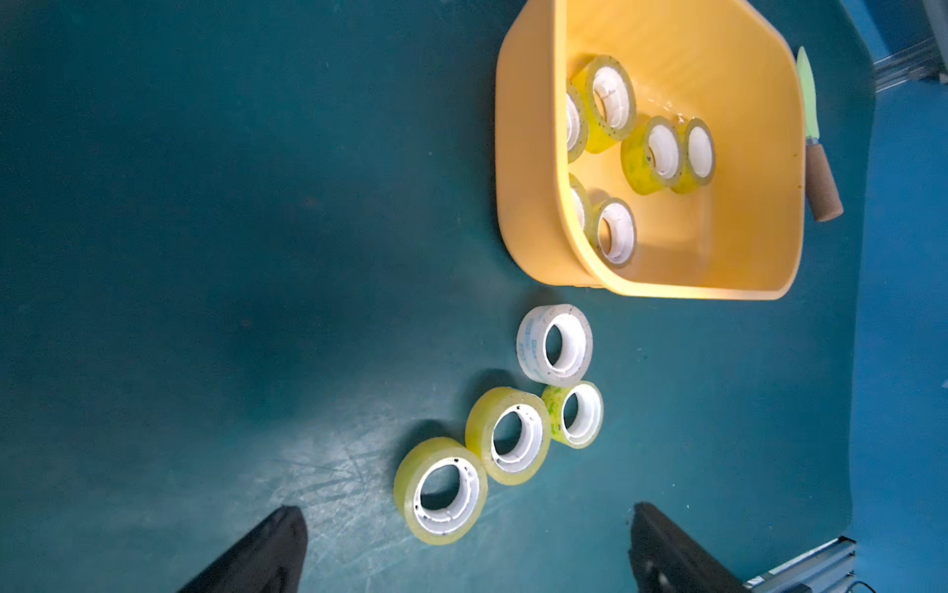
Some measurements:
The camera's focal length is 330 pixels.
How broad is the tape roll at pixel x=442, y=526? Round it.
To fit around the tape roll at pixel x=442, y=526, the fingers should spread 0.05 metres.

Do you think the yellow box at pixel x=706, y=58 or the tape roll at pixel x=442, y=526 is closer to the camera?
Weighing the yellow box at pixel x=706, y=58 against the tape roll at pixel x=442, y=526 for camera distance, the nearer is the tape roll.

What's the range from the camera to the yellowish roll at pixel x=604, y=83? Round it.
Looking through the camera, the yellowish roll at pixel x=604, y=83 is about 0.21 metres away.

